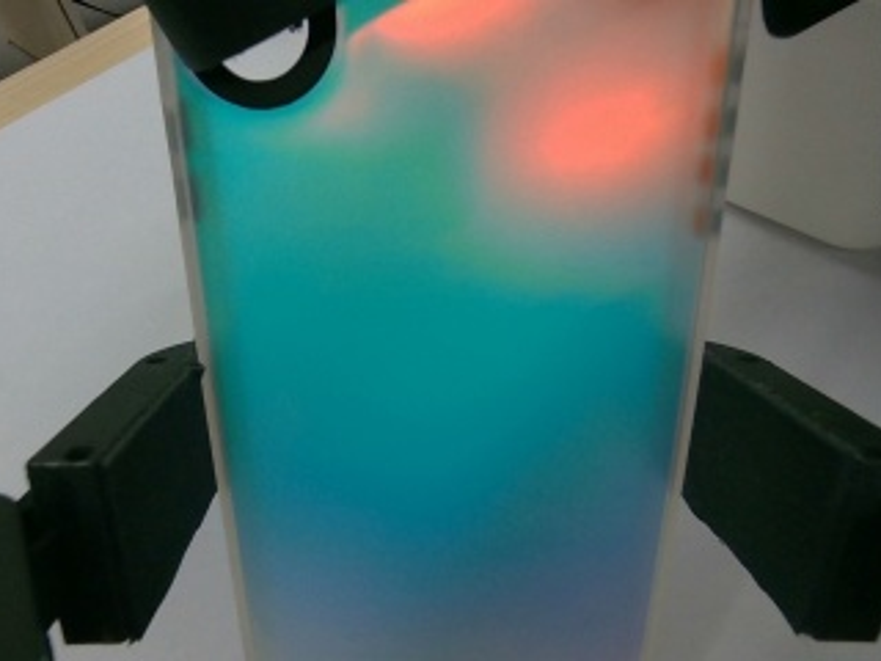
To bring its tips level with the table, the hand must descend 9.1cm.
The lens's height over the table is 18.8cm.
